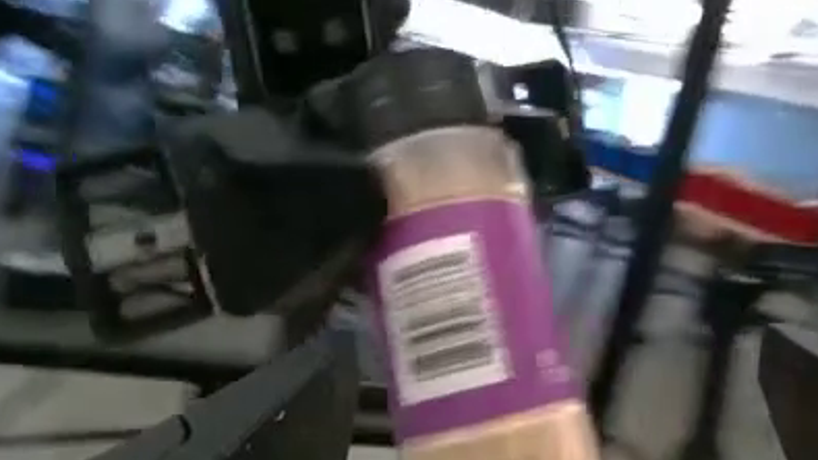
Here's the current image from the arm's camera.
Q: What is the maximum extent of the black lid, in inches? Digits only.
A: 1.3
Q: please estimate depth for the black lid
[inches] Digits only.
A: 6.5
